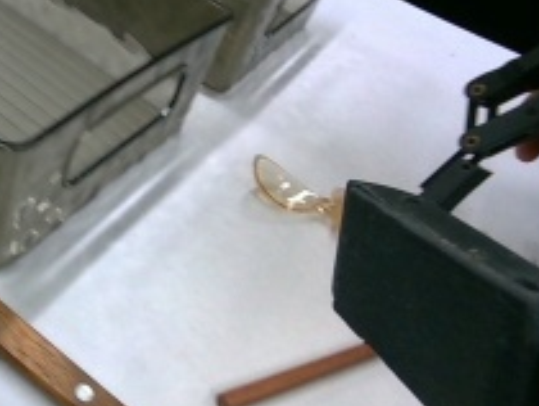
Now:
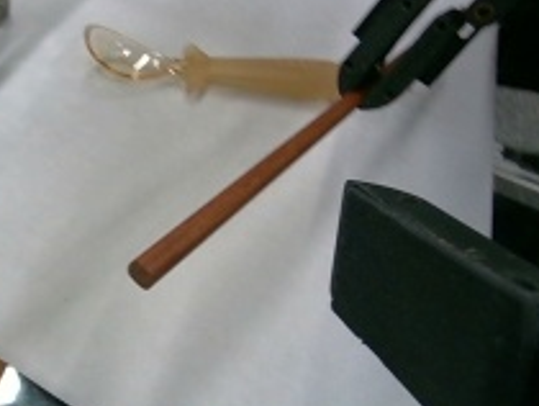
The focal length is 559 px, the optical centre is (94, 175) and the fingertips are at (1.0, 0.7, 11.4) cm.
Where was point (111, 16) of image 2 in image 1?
[268, 147]
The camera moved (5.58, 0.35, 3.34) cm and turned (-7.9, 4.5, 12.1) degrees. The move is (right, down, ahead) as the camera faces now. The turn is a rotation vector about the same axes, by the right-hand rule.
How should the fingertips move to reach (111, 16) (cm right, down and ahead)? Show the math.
Same point in image 1: (268, 147)
Lens distortion: small
Without the rotation = (268, 147) rotated by (7.9, -4.5, -12.1) degrees = (206, 39)
Parallax in x = 206 - 111 = 95 px
Pixels from centre = 206 - 94 = 112 px
Depth = (focal length * move right - pixels from centre * move ahead) / parallax = (559 * 5.58 - 112 * 3.34) / 95 = (3119.22 - 374.08) / 95 = 2745.14 / 95 = 28.9 cm
Right of the camera = (x - centre x) * depth / focal length = (111 - 94) * 28.9 / 559 = 0.9 cm
Down from the camera = (y - centre y) * depth / focal length = (16 - 175) * 28.9 / 559 = -8.2 cm
From the fingertips = (right, down, depth) - fingertips = (0.9, -8.2, 28.9) - (1.0, 0.7, 11.4) = (-0.1, -8.9, 17.5) cm
Would the fingertips close on that exact spot? no
